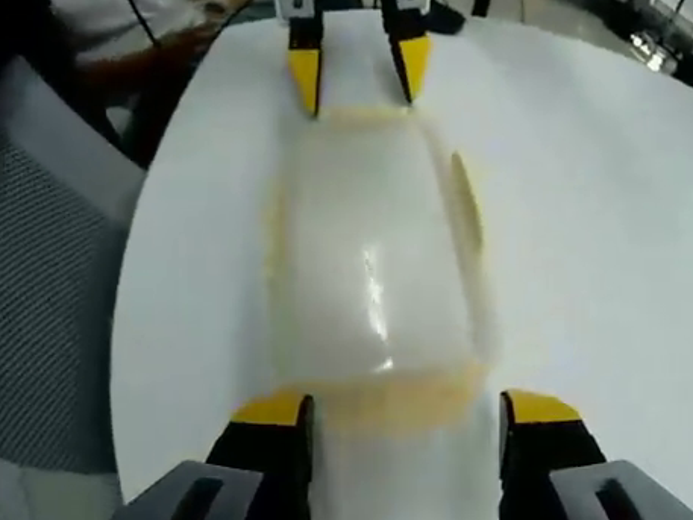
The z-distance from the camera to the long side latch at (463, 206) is 7.3 inches.
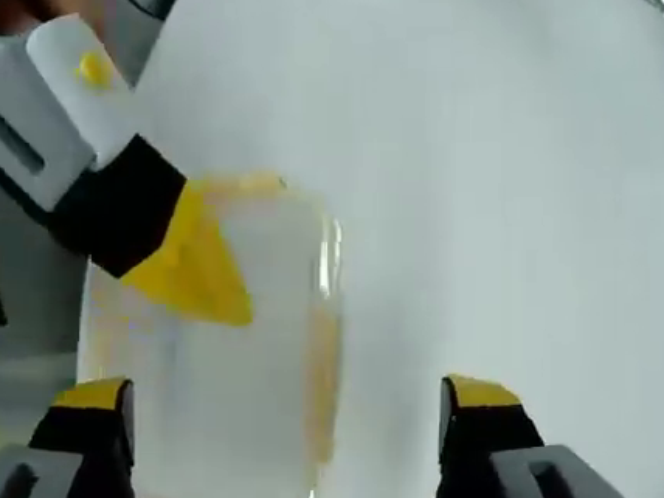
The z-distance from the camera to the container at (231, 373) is 7.6 inches.
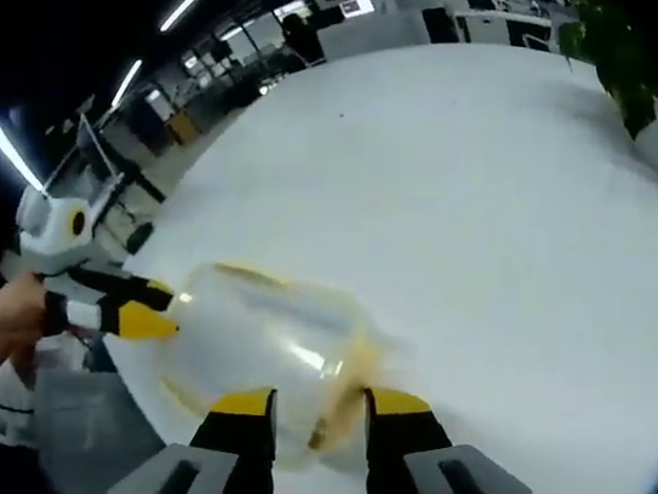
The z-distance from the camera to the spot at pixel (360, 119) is 16.6 inches.
